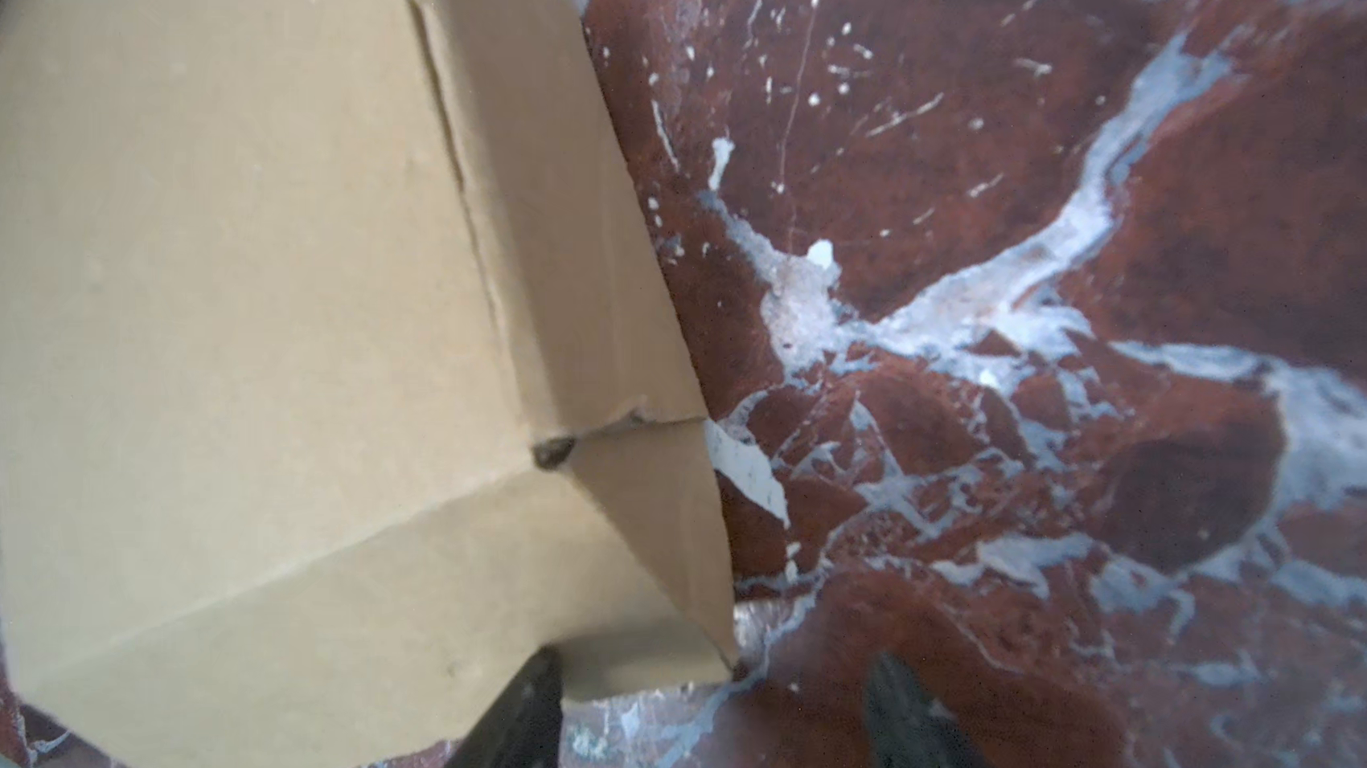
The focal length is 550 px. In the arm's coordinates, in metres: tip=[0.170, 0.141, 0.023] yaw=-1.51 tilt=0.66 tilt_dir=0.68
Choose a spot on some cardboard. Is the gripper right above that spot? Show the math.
Cardboard: pixel (317, 294)
Spot straight below the gripper: (709, 668)
Offset right in the picture ≈ -0.052 m
Offset up in the picture ≈ 0.061 m
Picture right, in the arm's axes = (cos(yaw), sin(yaw)) = (cos(-1.51), sin(-1.51)) = (0.061, -0.998)
Picture up, in the arm's axes = (-sin(yaw), cos(yaw)) = (0.998, 0.061)
Move = offset right × picture right + offset up × picture up = -0.052 × (0.061, -0.998) + 0.061 × (0.998, 0.061) = (0.058, 0.056) m
Goal = tip + move = (0.170, 0.141) + (0.058, 0.056) = (0.228, 0.197) m
Distance to move = √(0.058² + 0.056²) = 0.081 m
Lined up (within 0.02 m)? 0.081 ≥ 0.02, so no
